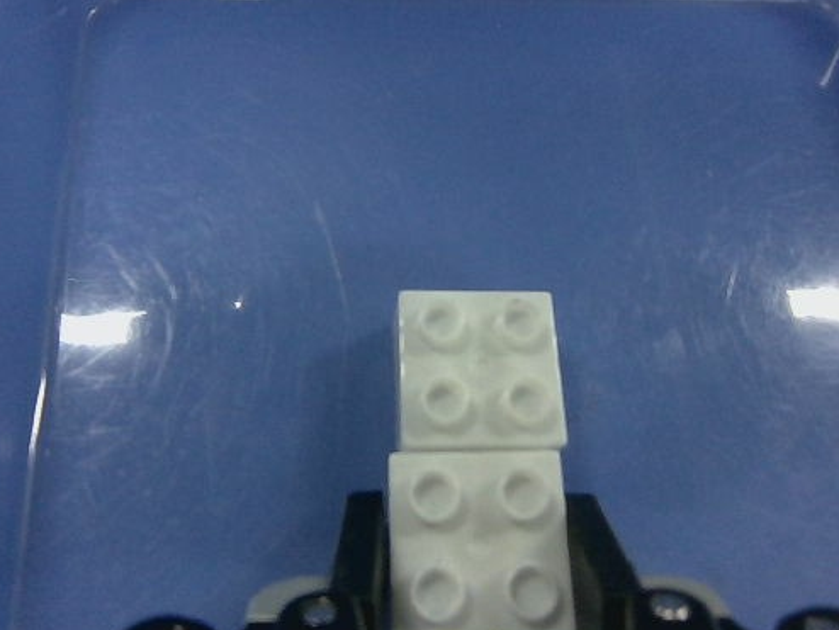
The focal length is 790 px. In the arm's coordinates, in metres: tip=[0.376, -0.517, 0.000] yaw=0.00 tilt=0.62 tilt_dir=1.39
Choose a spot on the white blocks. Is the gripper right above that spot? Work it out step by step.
White blocks: at (476, 503)
Going straight down, the gripper lands at: (469, 542)
Error right in the picture ≈ -0.003 m
Error up in the picture ≈ 0.003 m
Picture right, in the arm's axes = (cos(yaw), sin(yaw)) = (cos(0.00), sin(0.00)) = (1.000, 0.000)
Picture up, in the arm's axes = (-sin(yaw), cos(yaw)) = (0.000, 1.000)
Move = error right * picture right + error up * picture up = -0.003 * (1.000, 0.000) + 0.003 * (0.000, 1.000) = (-0.003, 0.003) m
New position = tip + move = (0.376, -0.517) + (-0.003, 0.003) = (0.373, -0.514) m
Length of the move = sqrt((-0.003)^2 + 0.003^2) = 0.004 m
Lined up (within 0.02 m)? 0.004 < 0.02, so yes
